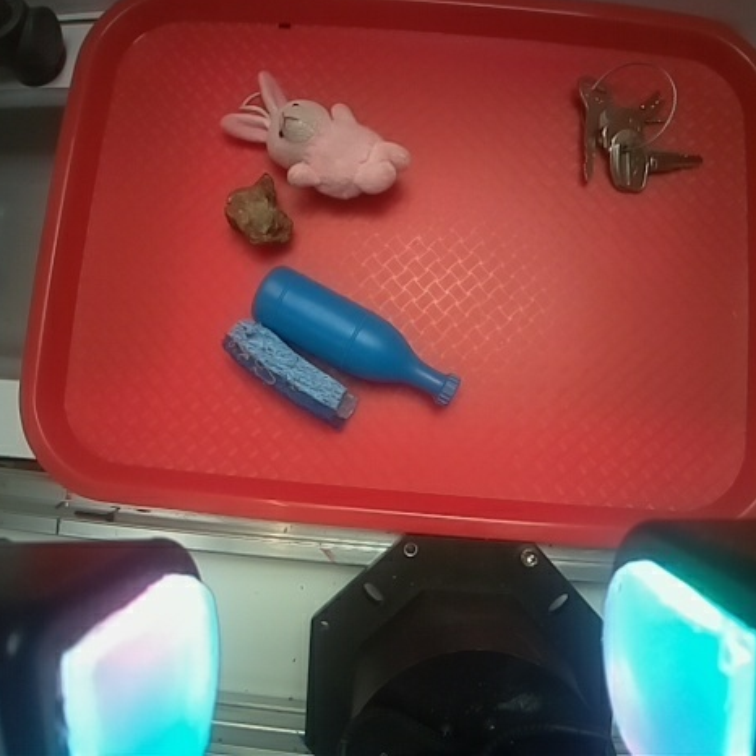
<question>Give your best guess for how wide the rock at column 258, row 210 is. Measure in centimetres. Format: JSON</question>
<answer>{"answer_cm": 2.8}</answer>
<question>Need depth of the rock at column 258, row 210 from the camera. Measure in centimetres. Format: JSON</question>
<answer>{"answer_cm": 27.3}</answer>
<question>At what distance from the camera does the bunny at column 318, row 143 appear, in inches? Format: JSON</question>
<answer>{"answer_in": 10.7}</answer>
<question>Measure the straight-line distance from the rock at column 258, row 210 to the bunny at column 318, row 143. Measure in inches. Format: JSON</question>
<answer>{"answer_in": 1.8}</answer>
